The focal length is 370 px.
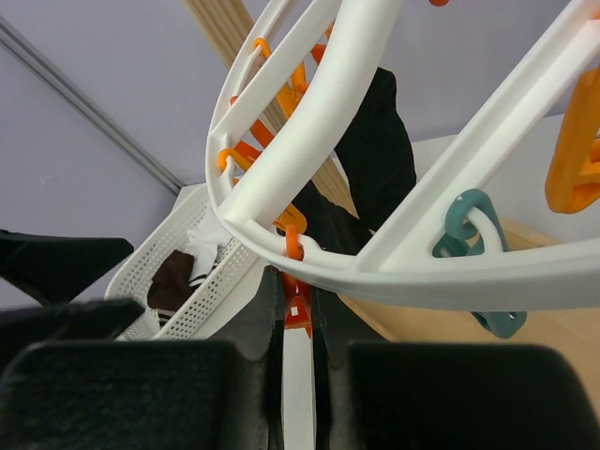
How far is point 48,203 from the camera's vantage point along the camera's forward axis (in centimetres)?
74.3

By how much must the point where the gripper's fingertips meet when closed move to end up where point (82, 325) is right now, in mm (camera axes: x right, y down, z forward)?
(-117, 33, 46)

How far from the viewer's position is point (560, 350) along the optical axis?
1.410 feet

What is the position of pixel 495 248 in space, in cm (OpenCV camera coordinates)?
(4.5, 0.5, 8.6)

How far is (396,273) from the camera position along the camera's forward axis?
0.09 m

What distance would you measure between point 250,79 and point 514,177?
506 mm

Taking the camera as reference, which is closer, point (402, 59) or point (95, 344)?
point (95, 344)

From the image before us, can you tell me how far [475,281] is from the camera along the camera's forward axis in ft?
0.27

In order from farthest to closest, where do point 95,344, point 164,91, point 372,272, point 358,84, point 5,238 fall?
1. point 164,91
2. point 5,238
3. point 358,84
4. point 372,272
5. point 95,344

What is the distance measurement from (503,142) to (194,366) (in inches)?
3.78

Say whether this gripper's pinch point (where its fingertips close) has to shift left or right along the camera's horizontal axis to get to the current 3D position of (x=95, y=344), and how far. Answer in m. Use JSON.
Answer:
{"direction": "left", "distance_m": 0.018}

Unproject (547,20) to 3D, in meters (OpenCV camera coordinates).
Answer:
(0.333, -0.286, 0.497)

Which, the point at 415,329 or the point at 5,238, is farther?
the point at 415,329

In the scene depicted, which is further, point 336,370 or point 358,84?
point 358,84

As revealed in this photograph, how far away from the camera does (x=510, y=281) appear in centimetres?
7.8

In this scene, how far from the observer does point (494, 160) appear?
0.317 ft

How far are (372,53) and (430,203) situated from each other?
0.251 ft

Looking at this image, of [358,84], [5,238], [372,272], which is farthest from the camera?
[5,238]

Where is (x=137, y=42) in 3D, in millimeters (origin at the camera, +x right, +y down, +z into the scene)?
(-302, -338, 658)

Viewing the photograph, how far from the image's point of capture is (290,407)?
541 millimetres

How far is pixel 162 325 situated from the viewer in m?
0.72

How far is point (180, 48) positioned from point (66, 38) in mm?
230

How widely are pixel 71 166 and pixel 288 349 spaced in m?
0.61

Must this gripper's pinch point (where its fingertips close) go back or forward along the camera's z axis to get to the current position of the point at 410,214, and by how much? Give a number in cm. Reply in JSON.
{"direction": "back", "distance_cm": 5.0}

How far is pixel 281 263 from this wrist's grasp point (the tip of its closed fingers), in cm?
3.1

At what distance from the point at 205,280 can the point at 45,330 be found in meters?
0.46

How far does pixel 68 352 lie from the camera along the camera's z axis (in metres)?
0.03
